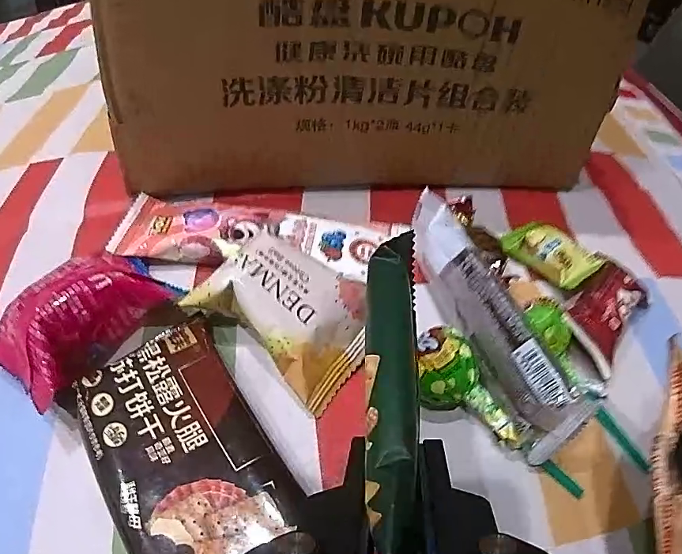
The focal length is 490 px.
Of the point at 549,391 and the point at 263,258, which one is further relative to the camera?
the point at 263,258

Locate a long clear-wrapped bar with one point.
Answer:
[497, 323]

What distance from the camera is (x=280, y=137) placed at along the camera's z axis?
0.207 metres

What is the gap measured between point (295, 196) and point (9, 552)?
0.635 feet

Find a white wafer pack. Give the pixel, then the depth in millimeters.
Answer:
(299, 315), 155 millimeters

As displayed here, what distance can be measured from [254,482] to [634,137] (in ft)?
1.152

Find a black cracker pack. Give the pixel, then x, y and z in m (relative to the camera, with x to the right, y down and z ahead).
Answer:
(173, 426), at (-0.051, 0.043, 0.134)

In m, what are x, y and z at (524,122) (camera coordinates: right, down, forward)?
(0.084, -0.075, 0.210)

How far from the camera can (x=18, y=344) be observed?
141 mm

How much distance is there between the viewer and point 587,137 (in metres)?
0.216

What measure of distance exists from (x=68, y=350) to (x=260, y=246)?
0.247ft

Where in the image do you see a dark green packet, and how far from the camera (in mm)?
(392, 363), 103 mm

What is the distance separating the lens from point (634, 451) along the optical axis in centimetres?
14.5

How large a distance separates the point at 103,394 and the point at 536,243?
0.589 ft

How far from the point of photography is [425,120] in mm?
207

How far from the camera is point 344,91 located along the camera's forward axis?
19.3cm

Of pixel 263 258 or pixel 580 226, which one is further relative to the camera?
pixel 580 226

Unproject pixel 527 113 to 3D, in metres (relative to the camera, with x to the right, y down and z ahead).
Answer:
(0.084, -0.078, 0.206)

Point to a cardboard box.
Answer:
(371, 39)

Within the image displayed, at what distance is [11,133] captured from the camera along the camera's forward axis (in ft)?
0.931

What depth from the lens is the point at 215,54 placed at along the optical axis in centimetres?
17.2

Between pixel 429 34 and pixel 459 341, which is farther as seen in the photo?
pixel 429 34

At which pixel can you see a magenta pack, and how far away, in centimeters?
(70, 323), 14.3 centimeters
